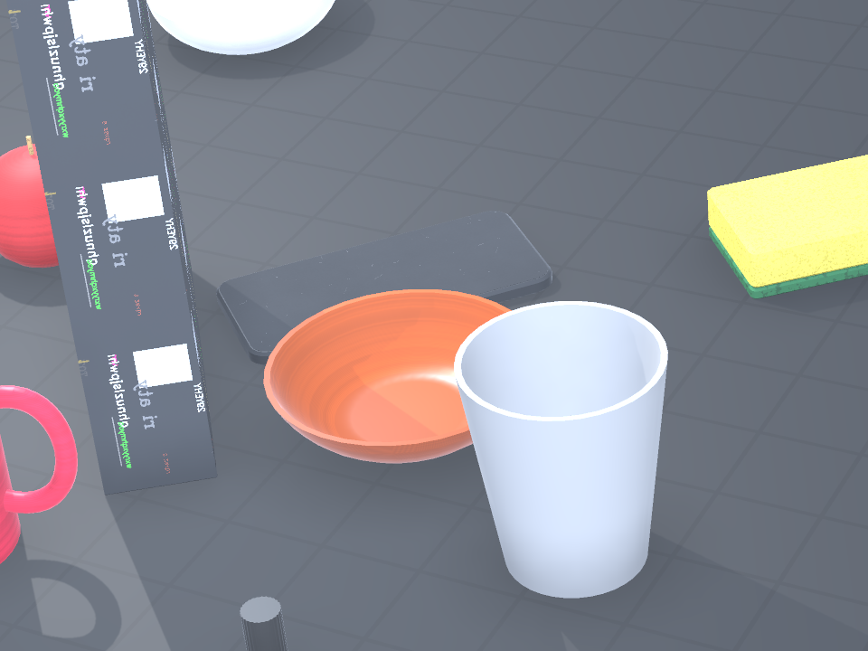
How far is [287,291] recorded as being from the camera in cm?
137.0

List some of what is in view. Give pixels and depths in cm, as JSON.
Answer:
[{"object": "bowl", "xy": [379, 374], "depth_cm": 130.4}]

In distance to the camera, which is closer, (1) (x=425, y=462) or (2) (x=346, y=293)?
(1) (x=425, y=462)

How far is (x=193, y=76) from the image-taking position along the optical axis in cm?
159.7

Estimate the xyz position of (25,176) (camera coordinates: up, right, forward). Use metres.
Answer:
(0.077, -0.210, 1.391)

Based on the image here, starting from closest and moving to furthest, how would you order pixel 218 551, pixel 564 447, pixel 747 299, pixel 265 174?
pixel 564 447, pixel 218 551, pixel 747 299, pixel 265 174

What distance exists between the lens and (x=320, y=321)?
4.272 feet

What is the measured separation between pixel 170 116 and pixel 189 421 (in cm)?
36.5

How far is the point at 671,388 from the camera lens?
1.280 m

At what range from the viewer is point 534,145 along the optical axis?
1.489 m

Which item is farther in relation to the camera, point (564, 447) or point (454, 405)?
point (454, 405)

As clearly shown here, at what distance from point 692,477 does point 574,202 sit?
256 mm

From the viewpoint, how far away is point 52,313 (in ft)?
4.557

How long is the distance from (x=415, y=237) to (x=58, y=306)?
18.8 centimetres

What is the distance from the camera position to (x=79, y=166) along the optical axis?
1.157 m

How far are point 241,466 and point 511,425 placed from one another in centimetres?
20.4

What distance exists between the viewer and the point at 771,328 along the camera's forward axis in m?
1.315

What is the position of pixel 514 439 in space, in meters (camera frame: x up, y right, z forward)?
(-0.047, 0.033, 1.103)
